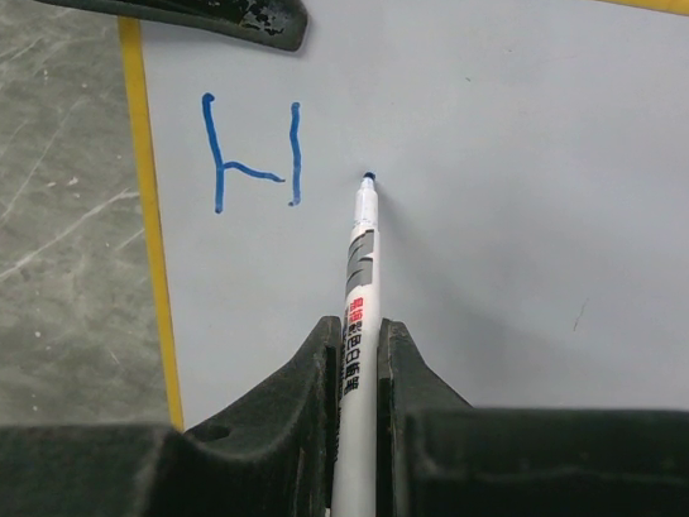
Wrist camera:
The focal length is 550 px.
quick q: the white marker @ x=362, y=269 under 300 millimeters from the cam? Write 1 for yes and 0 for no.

1

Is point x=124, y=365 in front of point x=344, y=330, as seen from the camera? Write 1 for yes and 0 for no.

0

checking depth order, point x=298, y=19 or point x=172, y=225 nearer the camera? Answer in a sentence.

Point x=298, y=19 is in front.

